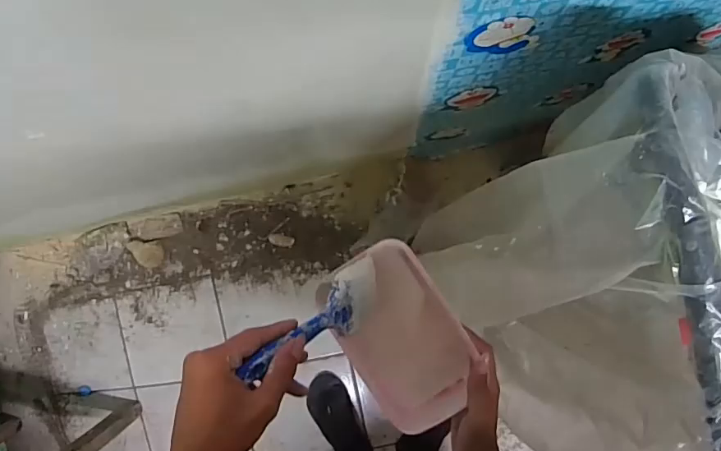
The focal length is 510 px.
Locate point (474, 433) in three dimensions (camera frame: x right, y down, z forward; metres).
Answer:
(0.115, 0.203, 0.457)

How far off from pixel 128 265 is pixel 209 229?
0.848 ft

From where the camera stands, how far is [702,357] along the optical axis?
0.313m

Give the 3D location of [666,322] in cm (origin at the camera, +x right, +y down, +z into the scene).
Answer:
(25.1, 8.3, 35.3)

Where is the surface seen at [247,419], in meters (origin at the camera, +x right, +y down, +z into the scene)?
(-0.075, 0.138, 0.333)

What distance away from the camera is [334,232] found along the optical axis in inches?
50.36

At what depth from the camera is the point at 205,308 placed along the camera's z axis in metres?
1.278

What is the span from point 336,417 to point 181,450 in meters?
0.913

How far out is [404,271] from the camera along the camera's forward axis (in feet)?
1.807

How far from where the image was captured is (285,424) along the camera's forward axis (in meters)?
1.243

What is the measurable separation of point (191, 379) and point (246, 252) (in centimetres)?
96.2

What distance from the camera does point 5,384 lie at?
127.4 cm

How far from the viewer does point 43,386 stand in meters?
1.291

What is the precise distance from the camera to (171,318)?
1282mm

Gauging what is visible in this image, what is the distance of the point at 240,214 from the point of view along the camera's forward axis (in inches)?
50.37

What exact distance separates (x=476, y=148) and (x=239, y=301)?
2.369 ft
